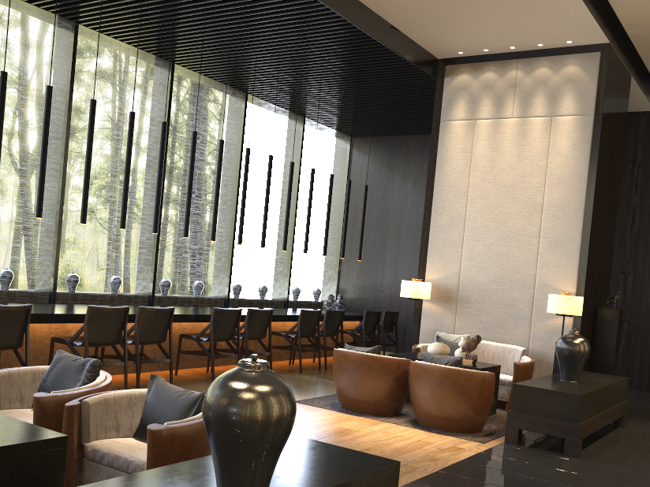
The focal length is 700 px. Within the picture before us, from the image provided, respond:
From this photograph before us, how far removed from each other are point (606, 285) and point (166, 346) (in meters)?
5.44

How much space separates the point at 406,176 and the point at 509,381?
5883 mm

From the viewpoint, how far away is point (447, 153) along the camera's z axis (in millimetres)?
8902

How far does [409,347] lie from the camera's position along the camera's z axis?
861cm

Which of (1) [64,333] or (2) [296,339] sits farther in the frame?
(2) [296,339]

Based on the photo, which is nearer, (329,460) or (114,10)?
(329,460)

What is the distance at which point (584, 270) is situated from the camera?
778cm

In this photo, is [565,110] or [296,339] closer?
[565,110]

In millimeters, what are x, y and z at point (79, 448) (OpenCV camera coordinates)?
(-1260, 1054, 3568)

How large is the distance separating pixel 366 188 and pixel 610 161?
431 cm

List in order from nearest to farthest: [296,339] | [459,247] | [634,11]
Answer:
1. [634,11]
2. [459,247]
3. [296,339]

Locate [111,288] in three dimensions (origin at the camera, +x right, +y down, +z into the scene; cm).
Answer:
(-273, 59, 906)

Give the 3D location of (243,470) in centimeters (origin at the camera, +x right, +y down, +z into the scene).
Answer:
(-26, 72, 220)

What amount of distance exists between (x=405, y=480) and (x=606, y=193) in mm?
5182

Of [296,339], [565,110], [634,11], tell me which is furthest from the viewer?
[296,339]

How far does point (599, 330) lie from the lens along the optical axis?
26.6ft

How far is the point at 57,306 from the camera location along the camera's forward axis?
7.47 m

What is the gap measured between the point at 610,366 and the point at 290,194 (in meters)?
4.82

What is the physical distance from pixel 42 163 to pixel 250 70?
12.0 feet

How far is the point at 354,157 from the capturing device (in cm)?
1331

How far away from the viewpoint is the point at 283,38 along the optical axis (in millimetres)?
8170

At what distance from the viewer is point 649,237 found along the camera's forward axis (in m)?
10.2

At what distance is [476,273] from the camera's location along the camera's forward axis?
8524 millimetres
